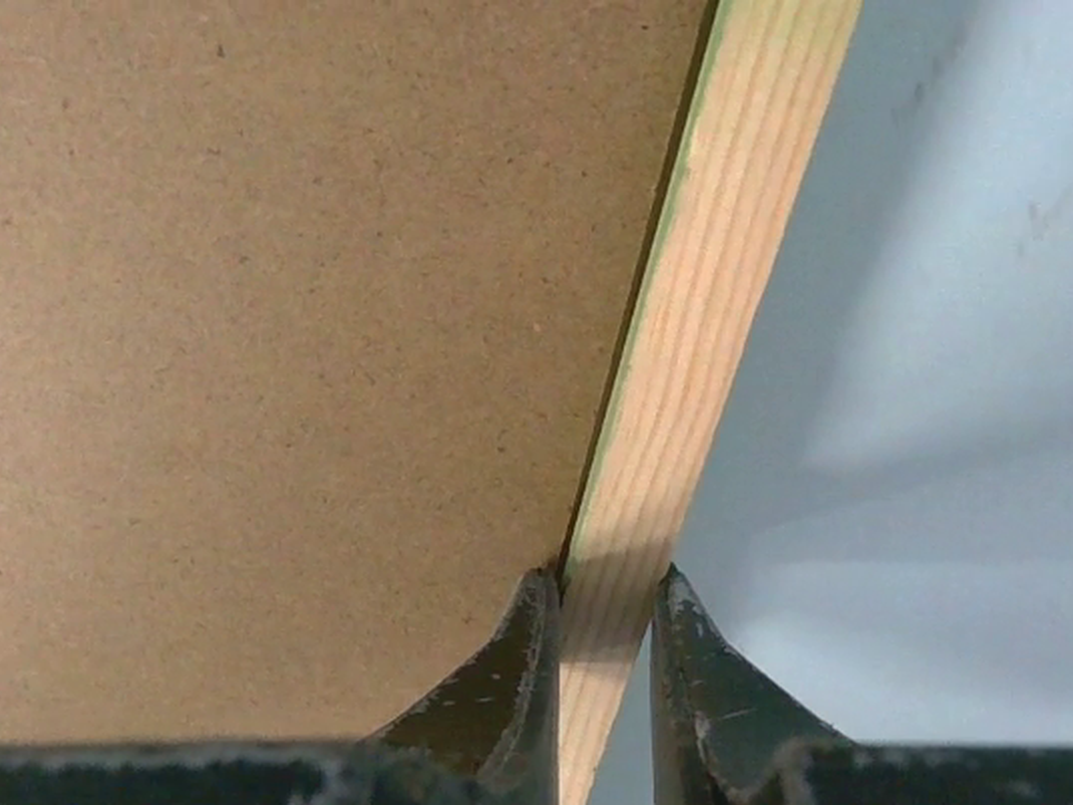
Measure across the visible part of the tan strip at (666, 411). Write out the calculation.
Physical size: about 1.6 cm
Opposite edges: (612, 393), (714, 427)
Size in the image = sqrt((714 - 612)^2 + (427 - 393)^2) = 108 px
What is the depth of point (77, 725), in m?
0.17
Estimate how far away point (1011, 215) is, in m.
0.13
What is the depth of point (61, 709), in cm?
17.1
